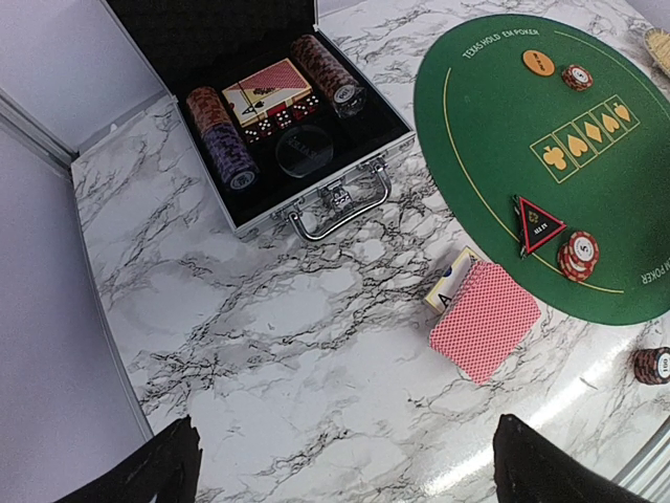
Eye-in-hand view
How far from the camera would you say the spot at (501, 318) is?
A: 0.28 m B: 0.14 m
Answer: A: 0.28 m
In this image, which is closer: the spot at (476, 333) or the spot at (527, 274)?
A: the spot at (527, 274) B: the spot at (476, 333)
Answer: B: the spot at (476, 333)
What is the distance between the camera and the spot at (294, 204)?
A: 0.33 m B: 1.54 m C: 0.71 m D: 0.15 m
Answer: A: 0.33 m
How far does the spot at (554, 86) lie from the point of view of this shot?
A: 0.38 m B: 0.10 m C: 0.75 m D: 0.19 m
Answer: A: 0.38 m
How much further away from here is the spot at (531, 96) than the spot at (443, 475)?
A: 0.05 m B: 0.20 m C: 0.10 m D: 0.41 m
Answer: C: 0.10 m
